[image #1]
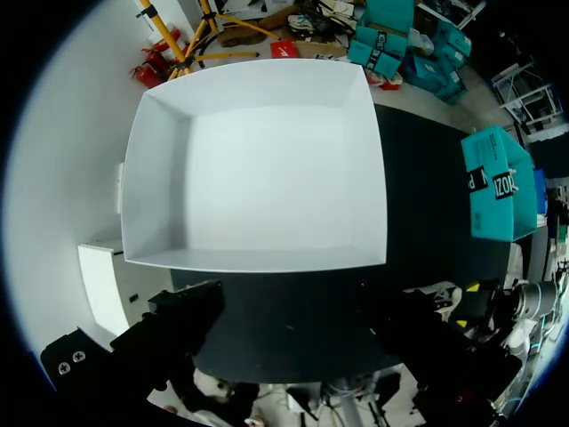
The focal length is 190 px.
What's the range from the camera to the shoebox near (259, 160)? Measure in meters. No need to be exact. 0.34 m.
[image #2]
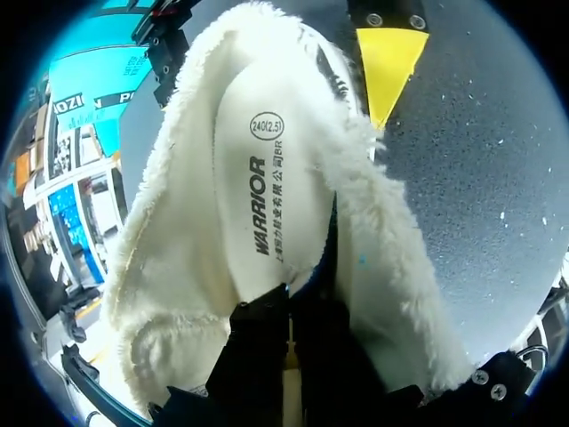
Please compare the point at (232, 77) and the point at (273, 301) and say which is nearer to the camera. The point at (232, 77).
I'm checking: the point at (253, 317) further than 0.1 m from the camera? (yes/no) No.
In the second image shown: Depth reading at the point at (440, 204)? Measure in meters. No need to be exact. 0.06 m.
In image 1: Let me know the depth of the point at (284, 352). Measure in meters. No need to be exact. 0.35 m.
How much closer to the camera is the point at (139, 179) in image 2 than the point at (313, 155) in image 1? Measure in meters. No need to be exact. 0.12 m.
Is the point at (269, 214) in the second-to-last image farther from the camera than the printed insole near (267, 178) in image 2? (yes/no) Yes.
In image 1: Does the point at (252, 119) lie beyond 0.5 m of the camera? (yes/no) No.
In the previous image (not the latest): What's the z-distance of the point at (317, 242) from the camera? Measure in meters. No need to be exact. 0.35 m.
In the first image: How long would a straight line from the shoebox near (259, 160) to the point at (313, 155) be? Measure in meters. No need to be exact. 0.10 m.
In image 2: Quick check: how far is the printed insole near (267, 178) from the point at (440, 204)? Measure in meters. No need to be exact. 0.08 m.
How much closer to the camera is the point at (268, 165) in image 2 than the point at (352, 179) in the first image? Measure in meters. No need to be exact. 0.25 m.
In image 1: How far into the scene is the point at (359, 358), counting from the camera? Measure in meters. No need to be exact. 0.35 m.
